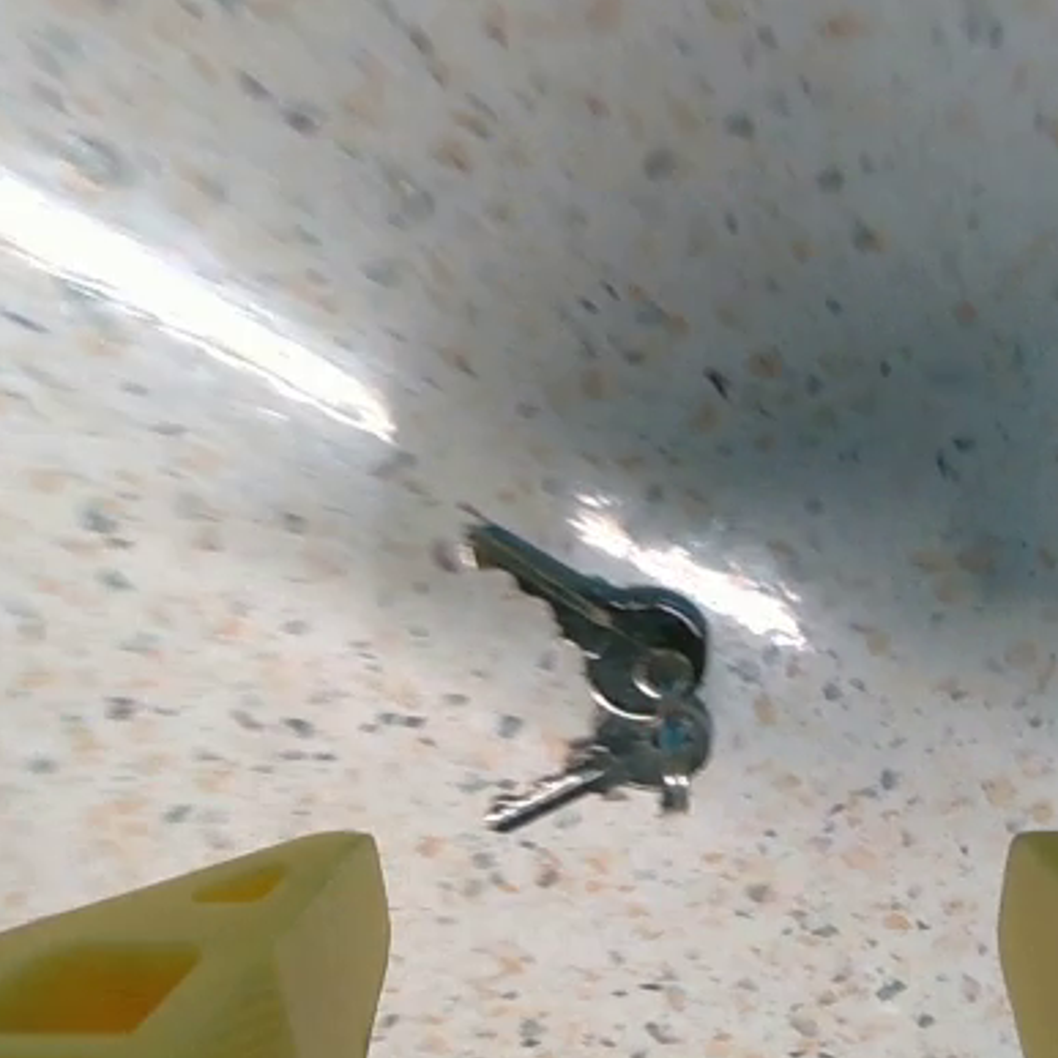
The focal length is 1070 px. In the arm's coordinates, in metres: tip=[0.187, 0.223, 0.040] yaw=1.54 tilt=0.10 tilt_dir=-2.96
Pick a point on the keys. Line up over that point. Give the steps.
Keys: pixel (605, 682)
Spot straight below the gripper: (696, 688)
Gap right in the image ≈ -0.010 m
Gap up in the image ≈ 0.001 m
Image right, in the arm's axes = (cos(yaw), sin(yaw)) = (cos(1.54), sin(1.54)) = (0.031, 1.000)
Image up, in the arm's axes = (-sin(yaw), cos(yaw)) = (-1.000, 0.031)
Move = gap right × image right + gap up × image up = -0.010 × (0.031, 1.000) + 0.001 × (-1.000, 0.031) = (-0.001, -0.010) m
Target = tip + move = (0.187, 0.223) + (-0.001, -0.010) = (0.186, 0.213) m
Length of the move = √((-0.001)² + (-0.010)²) = 0.010 m
Already lined up (within 0.02 m)? 0.010 < 0.02, so yes
